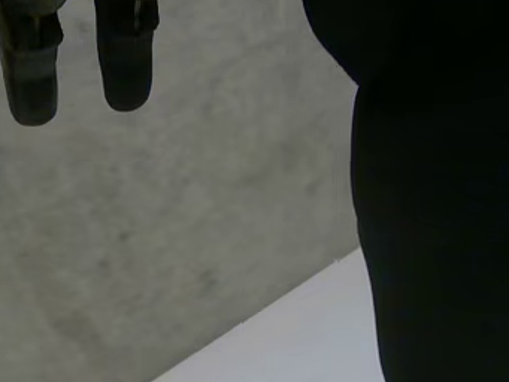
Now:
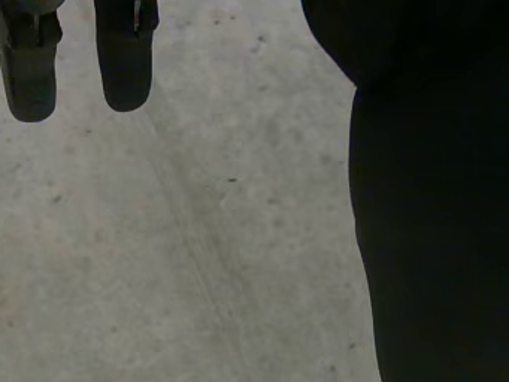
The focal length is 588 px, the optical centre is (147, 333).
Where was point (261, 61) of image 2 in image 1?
out of view
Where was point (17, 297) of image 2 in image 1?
out of view
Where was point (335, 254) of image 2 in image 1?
[97, 135]
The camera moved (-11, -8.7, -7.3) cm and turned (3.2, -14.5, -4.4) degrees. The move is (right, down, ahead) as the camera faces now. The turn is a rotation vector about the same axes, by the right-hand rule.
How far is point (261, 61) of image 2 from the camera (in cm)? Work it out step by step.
Same point in image 1: out of view, so can't triangulate
Depth by eye ~ 73.6 cm
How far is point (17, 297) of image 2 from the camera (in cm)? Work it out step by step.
Same point in image 1: out of view, so can't triangulate
Depth by eye ~ 69.9 cm
